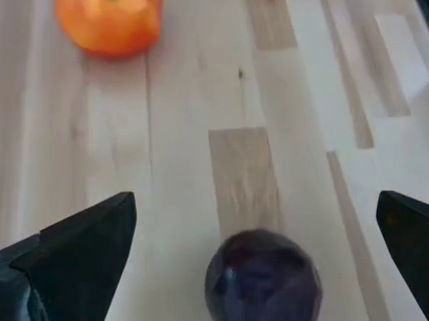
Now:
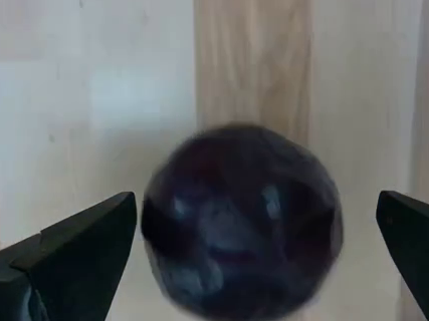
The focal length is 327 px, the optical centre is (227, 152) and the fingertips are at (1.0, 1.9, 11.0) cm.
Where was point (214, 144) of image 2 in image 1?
[242, 234]
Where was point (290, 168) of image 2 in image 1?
[288, 244]
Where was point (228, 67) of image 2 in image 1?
[235, 205]
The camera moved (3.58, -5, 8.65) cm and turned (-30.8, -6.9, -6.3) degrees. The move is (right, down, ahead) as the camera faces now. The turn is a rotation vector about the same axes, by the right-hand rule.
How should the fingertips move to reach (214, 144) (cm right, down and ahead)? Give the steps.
In image 1: (242, 234)
Lens distortion: small
Without the rotation = (242, 234) rotated by (30.8, 6.9, 6.3) degrees = (284, 57)
Shift in y = 57 − 144 = -87 px
Pixels from centre = 57 − 152 = -95 px
Depth = (focal length × move down − pixels from centre × move ahead) / shift = (327 × (-5) − (-95) × 8.65) / (-87) = (-1635 − (-821.75)) / (-87) = -813.25 / (-87) = 9.3 cm
Right of the camera = (x − centre x) × depth / focal length = (214 − 227) × 9.3 / 327 = -0.4 cm
Down from the camera = (y − centre y) × depth / focal length = (144 − 152) × 9.3 / 327 = -0.2 cm
From the fingertips = (right, down, depth) − fingertips = (-0.4, -0.2, 9.3) − (1.0, 1.9, 11.0) = (-1.4, -2.1, -1.7) cm
Would the fingertips close on that exact spot? no
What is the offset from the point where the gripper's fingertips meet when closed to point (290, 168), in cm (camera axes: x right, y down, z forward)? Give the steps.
In image 1: (288, 244)
Lens distortion: small
Without the rotation = (288, 244) rotated by (30.8, 6.9, 6.3) degrees = (329, 73)
Shift in y = 73 − 168 = -95 px
Pixels from centre = 73 − 152 = -79 px
Depth = (focal length × move down − pixels from centre × move ahead) / shift = (327 × (-5) − (-79) × 8.65) / (-95) = (-1635 − (-683.35)) / (-95) = -951.65 / (-95) = 10.0 cm
Right of the camera = (x − centre x) × depth / focal length = (290 − 227) × 10.0 / 327 = 1.9 cm
Down from the camera = (y − centre y) × depth / focal length = (168 − 152) × 10.0 / 327 = 0.5 cm
From the fingertips = (right, down, depth) − fingertips = (1.9, 0.5, 10.0) − (1.0, 1.9, 11.0) = (0.9, -1.4, -1.0) cm
Would the fingertips close on that exact spot? maybe
